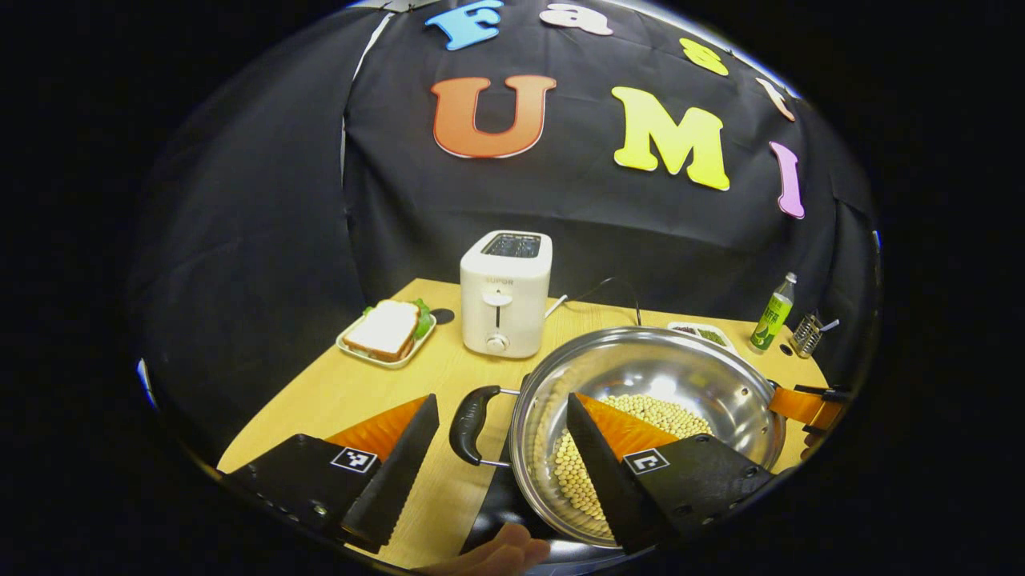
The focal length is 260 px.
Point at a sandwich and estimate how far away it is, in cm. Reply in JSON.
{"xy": [382, 338], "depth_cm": 33.7}
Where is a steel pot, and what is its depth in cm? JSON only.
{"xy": [657, 362], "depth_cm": 26.2}
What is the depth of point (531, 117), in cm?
48.3
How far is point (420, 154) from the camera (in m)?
0.547
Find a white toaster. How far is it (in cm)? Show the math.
Position in the image: (507, 262)
Edges: (461, 288), (547, 297)
Apparent size = √((547 − 461)² + (297 − 288)²) = 86 px
True size ≈ 11.9 cm
Depth = focal length × true size / apparent size = 260 × 11.9 / 86 = 36.0 cm
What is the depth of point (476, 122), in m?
0.500
